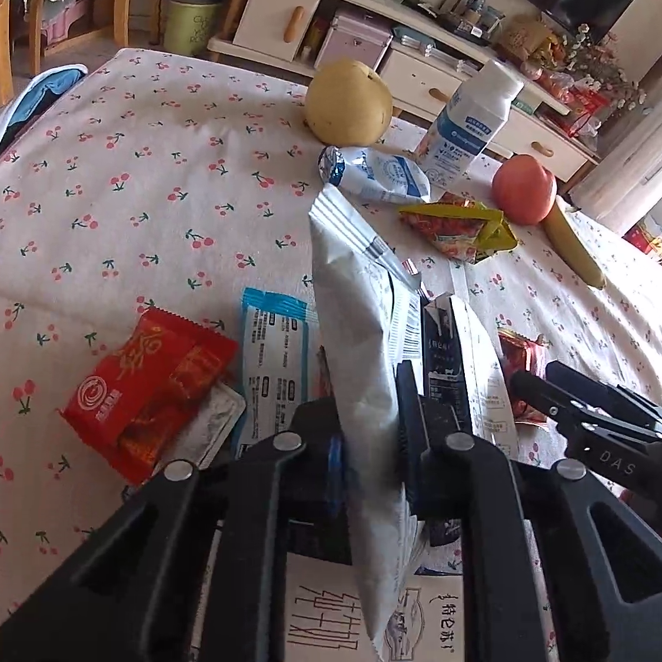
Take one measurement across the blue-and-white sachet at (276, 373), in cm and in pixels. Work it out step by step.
Real span ≈ 3.1 cm
Endpoints: (242, 372), (308, 375)
Span in pixels = √((308 − 242)² + (375 − 372)²) = 66 px
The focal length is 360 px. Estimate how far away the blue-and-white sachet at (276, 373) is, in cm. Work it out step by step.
Distance = focal length × real span ÷ span in pixels = 360 × 3.1 ÷ 66 = 16.9 cm
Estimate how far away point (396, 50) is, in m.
1.102
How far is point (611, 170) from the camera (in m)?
1.463
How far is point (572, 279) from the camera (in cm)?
36.6
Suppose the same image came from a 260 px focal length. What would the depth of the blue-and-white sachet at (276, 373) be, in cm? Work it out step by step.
Distance = focal length × real span ÷ span in pixels = 260 × 3.1 ÷ 66 = 12.2 cm
